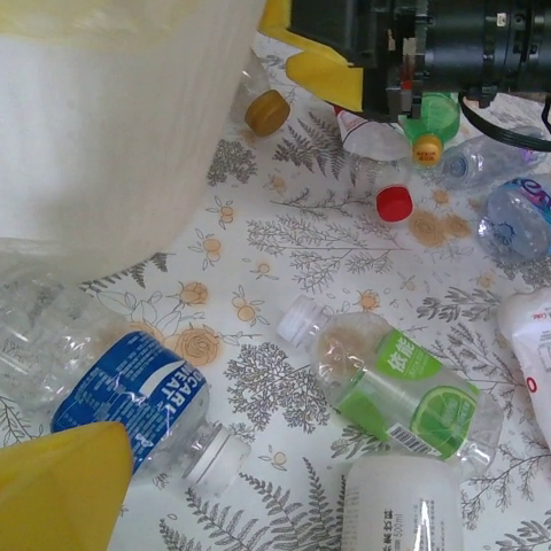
From the camera's view, the space between the white bottle @ (401, 505) and the blue-labelled bottle @ (126, 395) lies on which side of the white bottle @ (401, 505), left or right?
Left
Suppose the green-labelled bottle @ (401, 390) gets towed away from the blue-labelled bottle @ (126, 395). Which side of the green-labelled bottle @ (401, 390) is at the back, left or right?
Left
Taking x to grow rightward, would the offset dx = x_object - x_centre for the green-labelled bottle @ (401, 390) be negative or positive?
Positive
Which has less clearance from the photo's top edge, the blue-labelled bottle @ (126, 395) or the white bottle @ (401, 505)?
The blue-labelled bottle
Compared with the white bottle @ (401, 505), does the green-labelled bottle @ (401, 390) have more room between it and the photo's top edge?
No
